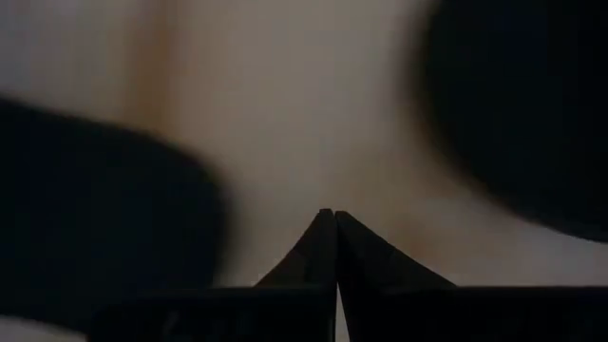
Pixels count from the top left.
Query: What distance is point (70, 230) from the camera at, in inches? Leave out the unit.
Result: 6.0
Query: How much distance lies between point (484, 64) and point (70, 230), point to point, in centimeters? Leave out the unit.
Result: 20.4
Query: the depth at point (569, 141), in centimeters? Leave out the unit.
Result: 11.4
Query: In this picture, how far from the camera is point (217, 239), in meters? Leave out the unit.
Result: 0.140
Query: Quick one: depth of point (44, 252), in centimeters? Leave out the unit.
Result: 15.4
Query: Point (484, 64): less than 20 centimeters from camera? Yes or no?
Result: Yes.
